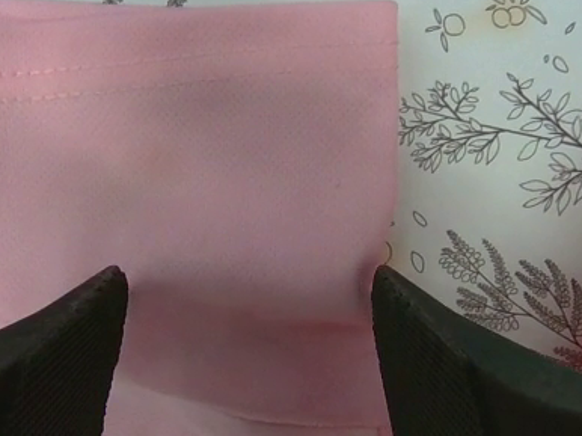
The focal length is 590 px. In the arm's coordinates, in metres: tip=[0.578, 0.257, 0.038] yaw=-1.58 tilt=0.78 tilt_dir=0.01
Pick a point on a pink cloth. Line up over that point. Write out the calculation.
Pink cloth: pixel (8, 148)
Going straight down, the gripper lands at: (248, 272)
Offset right in the image: about -0.063 m
Offset up in the image: about 0.033 m
Image right, in the arm's axes = (cos(yaw), sin(yaw)) = (cos(-1.58), sin(-1.58)) = (-0.009, -1.000)
Image up, in the arm's axes = (-sin(yaw), cos(yaw)) = (1.000, -0.009)
Move = offset right * image right + offset up * image up = -0.063 * (-0.009, -1.000) + 0.033 * (1.000, -0.009) = (0.034, 0.063) m
Target = tip + move = (0.578, 0.257) + (0.034, 0.063) = (0.612, 0.320) m
Distance to move = sqrt(0.034^2 + 0.063^2) = 0.072 m
Lined up to begin with (within 0.02 m)? 0.072 >= 0.02, so no
